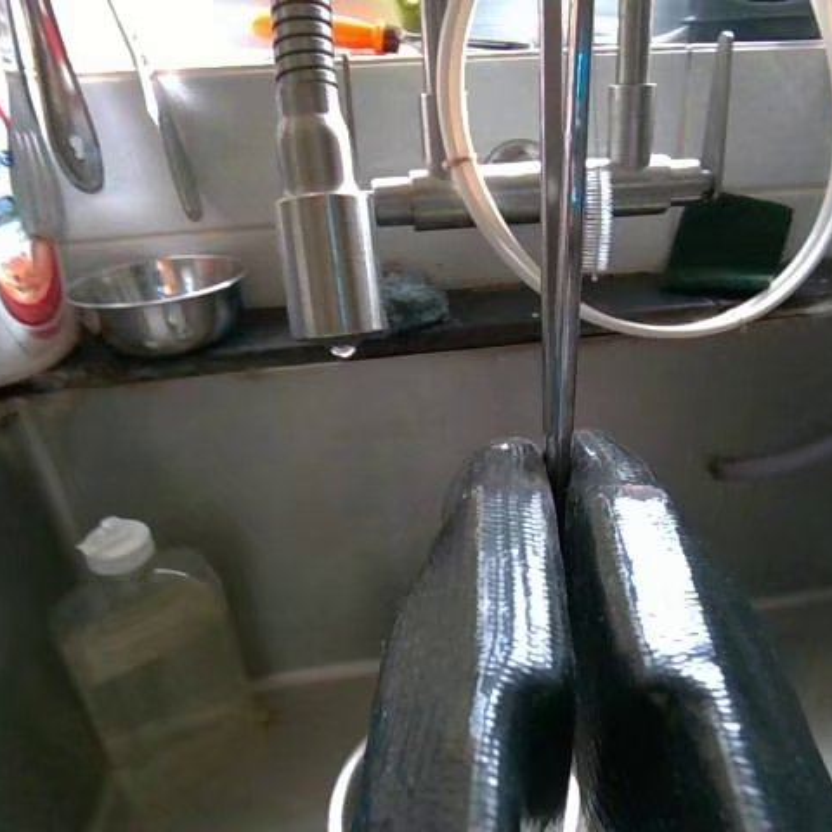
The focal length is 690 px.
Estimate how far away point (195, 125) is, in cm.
34.9
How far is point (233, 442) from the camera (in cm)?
37.0
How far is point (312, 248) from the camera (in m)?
0.164
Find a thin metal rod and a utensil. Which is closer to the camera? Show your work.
Thin metal rod: at (562, 325), depth ≈ 8.7 cm
Utensil: at (156, 307), depth ≈ 33.2 cm
Comparison: 8.7 < 33.2
Answer: thin metal rod
